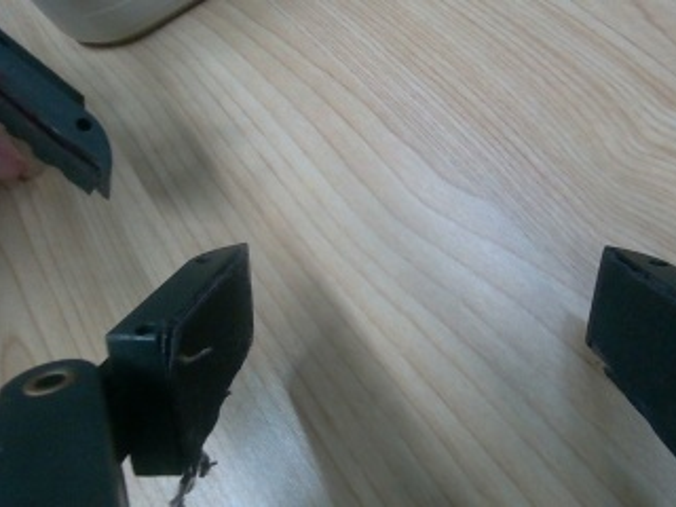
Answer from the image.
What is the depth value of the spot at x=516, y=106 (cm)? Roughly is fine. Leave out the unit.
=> 14
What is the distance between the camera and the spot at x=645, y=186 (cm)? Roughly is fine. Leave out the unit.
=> 12
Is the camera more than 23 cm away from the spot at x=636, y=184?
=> No.
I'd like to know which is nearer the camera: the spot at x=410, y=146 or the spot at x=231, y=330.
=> spot at x=231, y=330
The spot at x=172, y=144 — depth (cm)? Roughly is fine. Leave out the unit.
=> 16
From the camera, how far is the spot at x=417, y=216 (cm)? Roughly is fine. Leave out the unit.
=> 13
